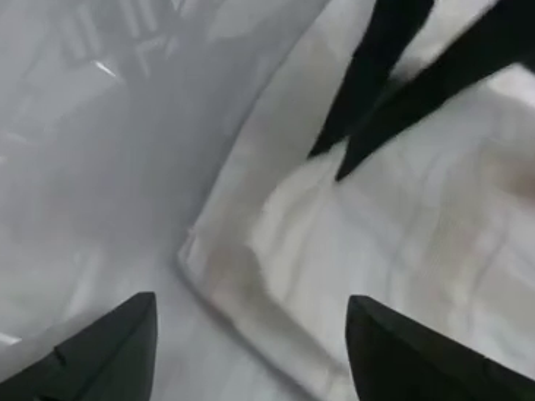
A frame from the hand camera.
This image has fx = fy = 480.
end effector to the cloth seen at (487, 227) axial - 8.2 centimetres.
